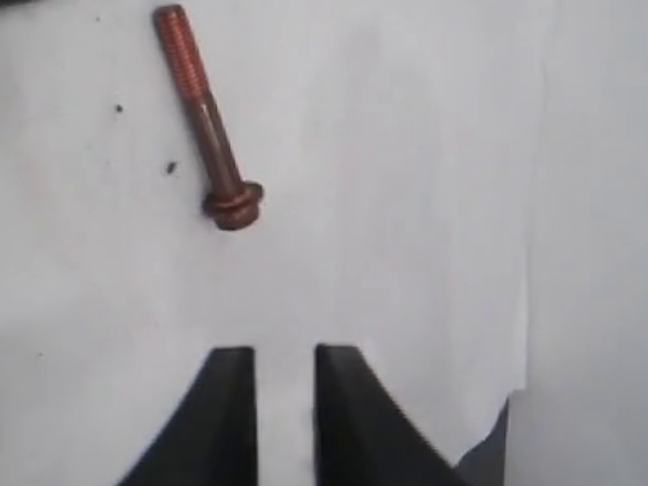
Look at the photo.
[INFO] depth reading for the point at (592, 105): 64.5 centimetres
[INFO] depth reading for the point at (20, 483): 20.2 centimetres
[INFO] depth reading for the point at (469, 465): 59.8 centimetres
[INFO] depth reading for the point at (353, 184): 35.5 centimetres
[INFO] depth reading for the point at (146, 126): 22.6 centimetres
